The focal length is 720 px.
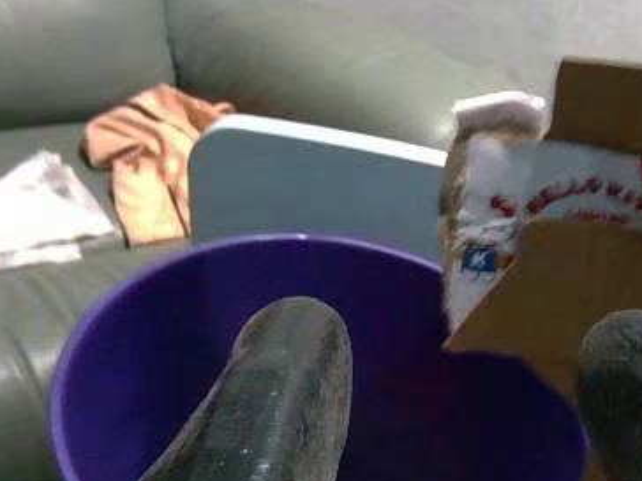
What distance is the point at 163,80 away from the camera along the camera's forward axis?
1.06m

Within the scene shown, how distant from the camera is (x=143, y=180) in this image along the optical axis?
0.84 m

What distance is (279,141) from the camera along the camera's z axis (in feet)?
1.70

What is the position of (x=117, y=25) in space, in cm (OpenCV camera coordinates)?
(-26.6, -28.5, 101.2)

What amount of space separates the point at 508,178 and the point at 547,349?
0.07 metres

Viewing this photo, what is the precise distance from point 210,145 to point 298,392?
1.542 feet

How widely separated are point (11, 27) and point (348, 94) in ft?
1.37

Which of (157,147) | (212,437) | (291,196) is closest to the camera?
(212,437)

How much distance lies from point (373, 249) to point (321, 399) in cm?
41.2

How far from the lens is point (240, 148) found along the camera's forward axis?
526mm

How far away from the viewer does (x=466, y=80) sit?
0.89 metres

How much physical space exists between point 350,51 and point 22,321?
52.6 cm

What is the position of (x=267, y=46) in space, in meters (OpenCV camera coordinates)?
(-0.067, -0.257, 0.985)

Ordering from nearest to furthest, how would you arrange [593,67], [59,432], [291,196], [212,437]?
1. [212,437]
2. [593,67]
3. [59,432]
4. [291,196]

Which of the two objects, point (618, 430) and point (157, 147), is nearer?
point (618, 430)

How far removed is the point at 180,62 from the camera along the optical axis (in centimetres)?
107.3

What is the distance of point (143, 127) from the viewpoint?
0.90 m

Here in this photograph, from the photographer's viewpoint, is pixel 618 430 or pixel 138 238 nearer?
pixel 618 430

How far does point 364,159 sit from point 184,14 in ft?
2.19

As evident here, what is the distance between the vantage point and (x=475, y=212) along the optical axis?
304 mm

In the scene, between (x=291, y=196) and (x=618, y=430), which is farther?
(x=291, y=196)

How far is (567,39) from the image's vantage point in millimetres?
1158

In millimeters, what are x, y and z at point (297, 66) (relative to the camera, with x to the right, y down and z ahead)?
(-27, -224, 946)
